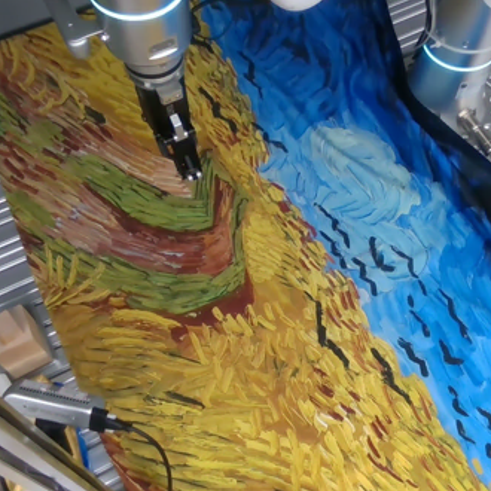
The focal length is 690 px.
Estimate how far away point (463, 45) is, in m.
1.033
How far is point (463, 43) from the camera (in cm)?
103.1
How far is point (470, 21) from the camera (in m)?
0.992
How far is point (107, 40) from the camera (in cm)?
73.0
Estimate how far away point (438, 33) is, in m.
1.046
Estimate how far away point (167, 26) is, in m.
0.704
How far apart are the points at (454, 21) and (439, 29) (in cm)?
3.5
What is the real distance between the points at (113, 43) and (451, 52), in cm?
55.3
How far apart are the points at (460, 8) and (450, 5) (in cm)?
1.9
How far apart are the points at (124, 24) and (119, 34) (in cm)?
1.2
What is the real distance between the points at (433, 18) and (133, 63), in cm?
51.4
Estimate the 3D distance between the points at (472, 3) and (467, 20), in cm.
3.0
